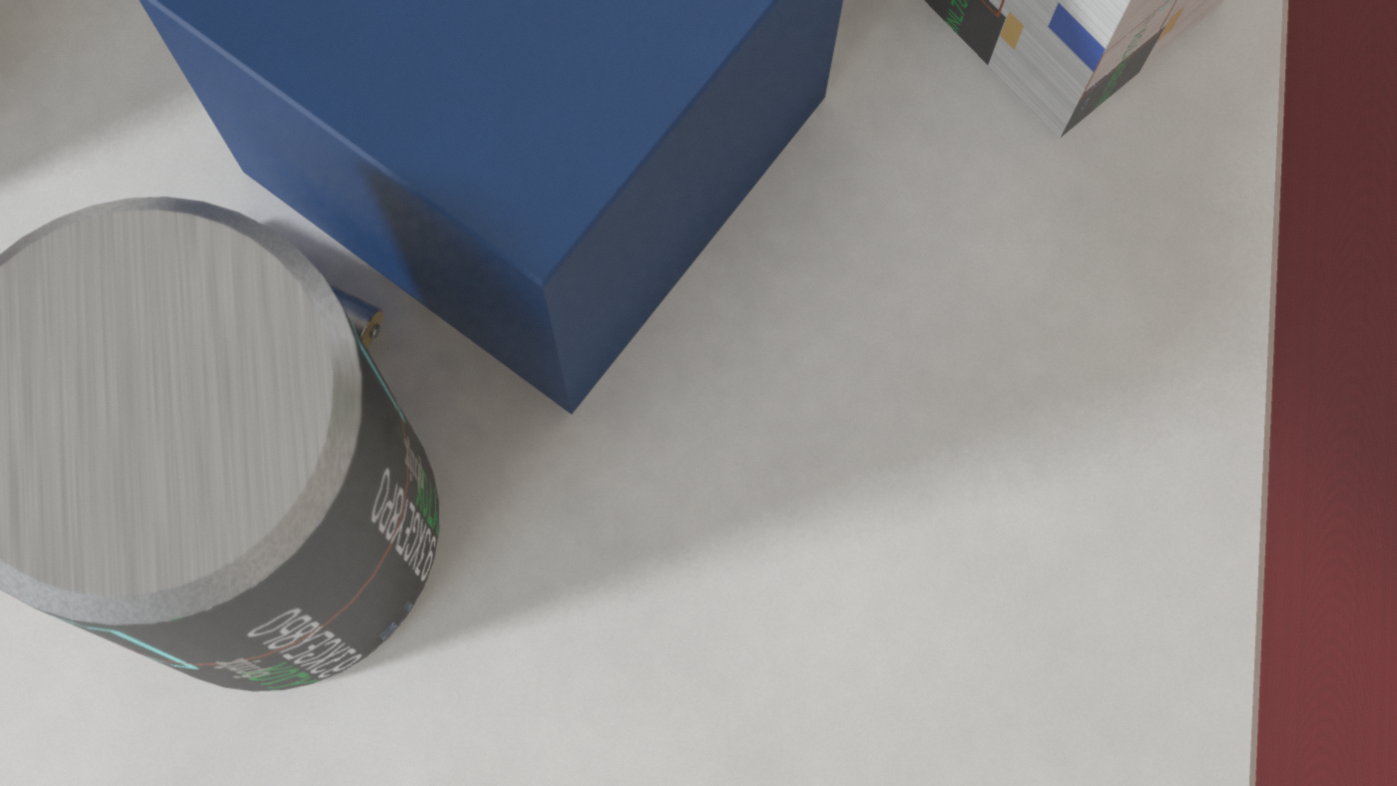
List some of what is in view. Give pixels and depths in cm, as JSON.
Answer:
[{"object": "can", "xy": [203, 449], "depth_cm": 29.1}]

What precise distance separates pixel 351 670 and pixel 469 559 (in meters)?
0.035

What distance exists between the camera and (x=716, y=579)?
0.398 meters

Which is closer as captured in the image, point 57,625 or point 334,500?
point 334,500

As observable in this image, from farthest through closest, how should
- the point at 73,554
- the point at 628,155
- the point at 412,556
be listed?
the point at 412,556 > the point at 628,155 > the point at 73,554

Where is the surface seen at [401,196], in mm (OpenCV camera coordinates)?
(-55, -37, 333)

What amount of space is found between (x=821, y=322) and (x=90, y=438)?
17.9cm

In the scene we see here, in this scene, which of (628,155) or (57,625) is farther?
(57,625)

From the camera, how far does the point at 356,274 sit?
41.6cm

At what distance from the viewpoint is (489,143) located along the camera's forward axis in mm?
327

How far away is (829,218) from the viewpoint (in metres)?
0.421

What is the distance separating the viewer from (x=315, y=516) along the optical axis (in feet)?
0.958

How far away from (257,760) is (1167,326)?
227 millimetres

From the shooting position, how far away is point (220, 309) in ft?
0.977

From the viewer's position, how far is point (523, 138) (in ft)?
1.075

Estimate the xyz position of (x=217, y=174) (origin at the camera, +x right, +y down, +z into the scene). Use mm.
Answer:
(-114, -52, 422)

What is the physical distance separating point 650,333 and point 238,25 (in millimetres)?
122

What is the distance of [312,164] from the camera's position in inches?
14.23
